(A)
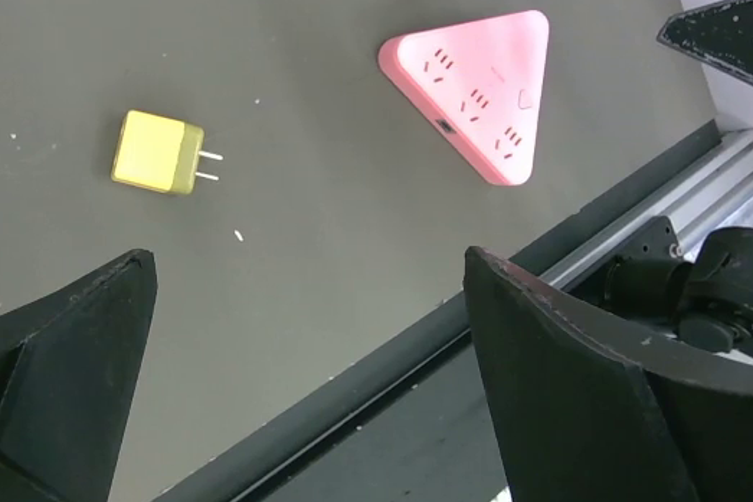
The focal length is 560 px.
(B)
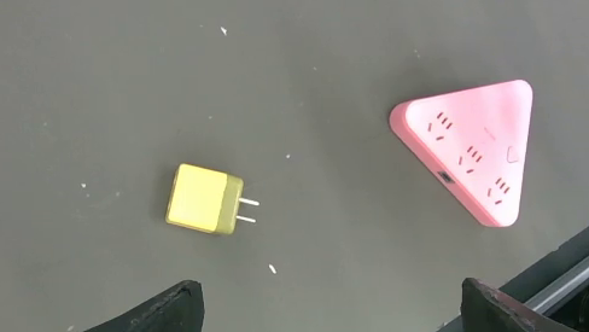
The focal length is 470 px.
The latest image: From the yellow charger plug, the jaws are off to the right as seen in the photo.
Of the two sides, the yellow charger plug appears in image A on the left.
